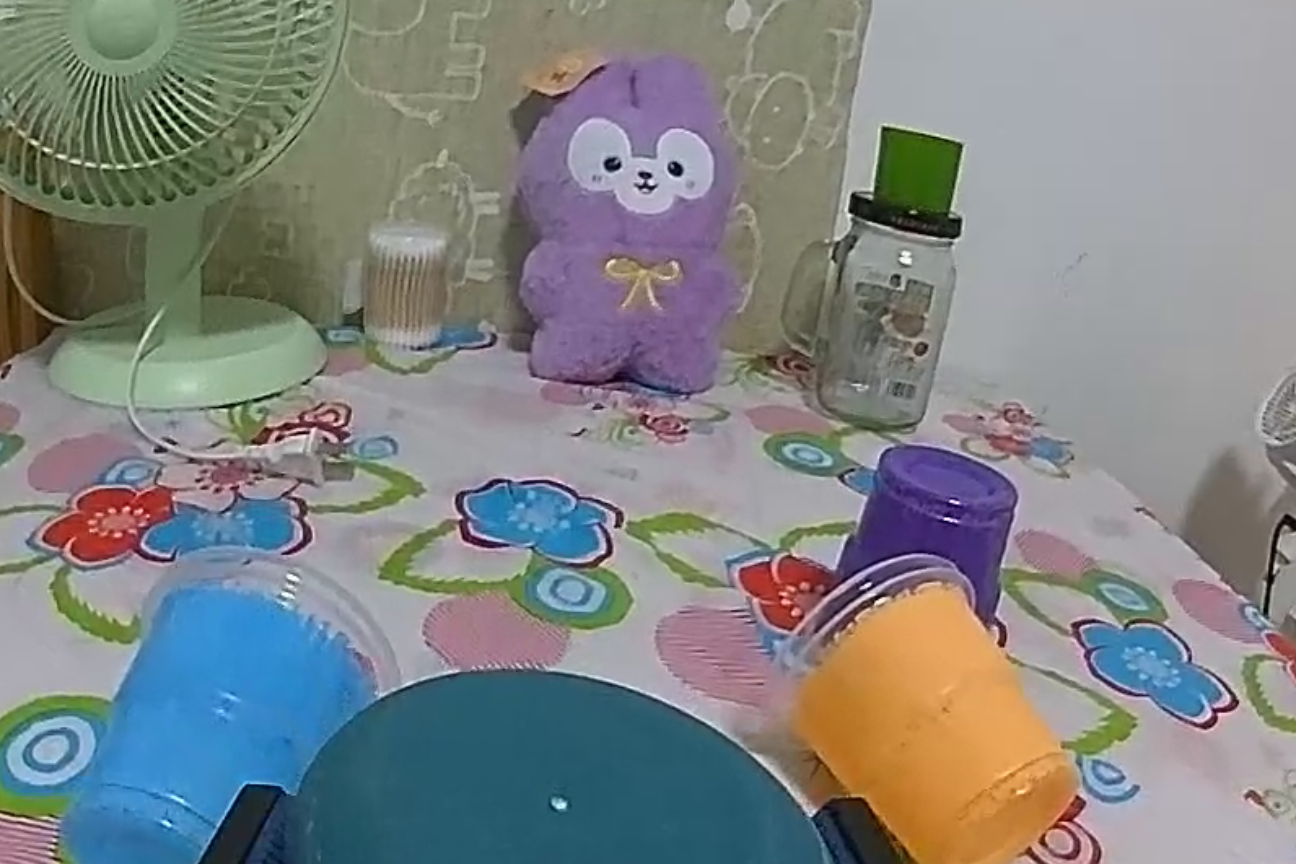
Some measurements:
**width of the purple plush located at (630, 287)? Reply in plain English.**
118 mm

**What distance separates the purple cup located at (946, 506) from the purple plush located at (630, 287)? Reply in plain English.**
About 309 mm, straight-line.

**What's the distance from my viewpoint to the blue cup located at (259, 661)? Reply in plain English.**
Maybe 234 mm.

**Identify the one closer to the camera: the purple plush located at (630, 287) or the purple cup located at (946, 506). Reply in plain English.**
The purple cup, I think.

